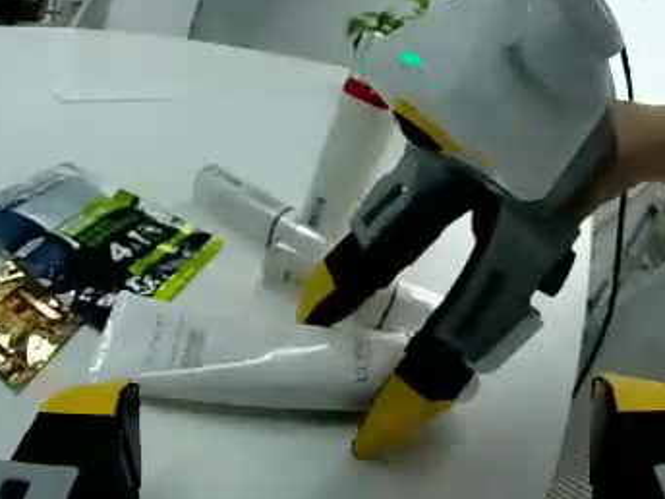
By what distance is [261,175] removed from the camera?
0.400 m

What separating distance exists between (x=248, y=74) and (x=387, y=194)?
0.783m

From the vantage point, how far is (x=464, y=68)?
3.91 inches

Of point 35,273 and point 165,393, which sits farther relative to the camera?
point 35,273

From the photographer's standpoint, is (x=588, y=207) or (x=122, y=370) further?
(x=122, y=370)

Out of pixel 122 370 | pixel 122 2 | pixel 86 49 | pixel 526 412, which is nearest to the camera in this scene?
pixel 122 370

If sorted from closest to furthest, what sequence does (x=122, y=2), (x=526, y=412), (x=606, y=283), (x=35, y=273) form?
(x=35, y=273) → (x=526, y=412) → (x=606, y=283) → (x=122, y=2)

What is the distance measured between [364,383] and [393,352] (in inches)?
0.90

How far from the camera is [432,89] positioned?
10.4 centimetres

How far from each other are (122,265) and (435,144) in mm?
190

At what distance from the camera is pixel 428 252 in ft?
1.225

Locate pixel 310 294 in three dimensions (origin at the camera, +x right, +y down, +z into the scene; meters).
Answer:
(-0.012, 0.024, 0.213)

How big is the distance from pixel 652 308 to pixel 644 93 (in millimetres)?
2333

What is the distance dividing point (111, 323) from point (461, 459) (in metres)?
0.184

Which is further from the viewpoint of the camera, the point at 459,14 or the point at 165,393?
the point at 165,393

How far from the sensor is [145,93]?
50.4 cm

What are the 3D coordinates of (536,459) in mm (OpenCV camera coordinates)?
(110, 123, 187)

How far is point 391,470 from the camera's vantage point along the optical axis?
0.548 feet

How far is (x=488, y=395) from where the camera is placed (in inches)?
8.95

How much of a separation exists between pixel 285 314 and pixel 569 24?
20.8 centimetres

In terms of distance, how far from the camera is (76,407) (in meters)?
0.080

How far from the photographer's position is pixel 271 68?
1.031 meters

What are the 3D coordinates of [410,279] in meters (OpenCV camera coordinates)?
(0.062, 0.025, 0.321)
